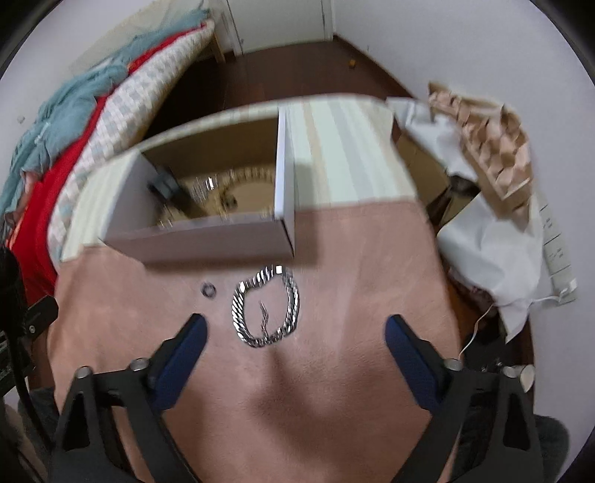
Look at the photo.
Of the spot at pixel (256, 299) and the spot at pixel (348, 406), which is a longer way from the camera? spot at pixel (256, 299)
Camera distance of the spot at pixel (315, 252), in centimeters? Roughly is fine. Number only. 21
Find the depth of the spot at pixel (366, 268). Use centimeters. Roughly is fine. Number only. 19
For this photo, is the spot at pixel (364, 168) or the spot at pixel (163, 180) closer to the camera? spot at pixel (163, 180)
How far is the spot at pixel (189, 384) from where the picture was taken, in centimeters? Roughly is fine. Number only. 17
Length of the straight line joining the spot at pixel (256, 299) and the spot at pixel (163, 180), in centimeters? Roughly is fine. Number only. 15
